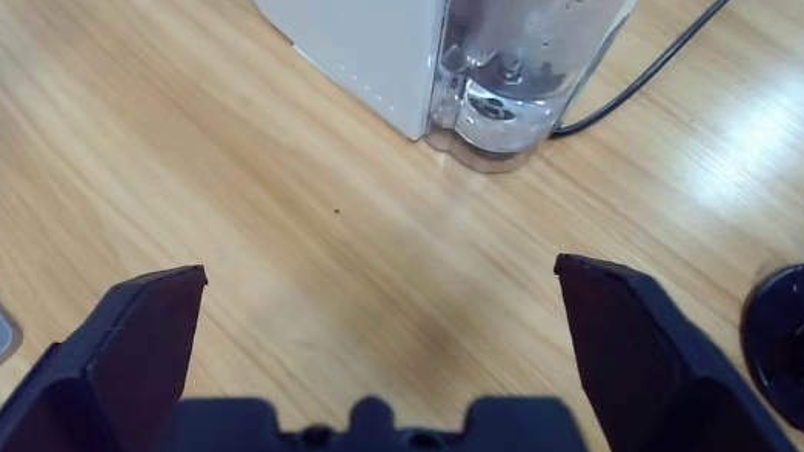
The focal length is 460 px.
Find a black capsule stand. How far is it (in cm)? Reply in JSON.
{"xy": [800, 352], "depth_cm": 26.2}
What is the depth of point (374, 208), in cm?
30.6
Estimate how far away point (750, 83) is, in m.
0.329
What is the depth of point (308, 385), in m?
0.272
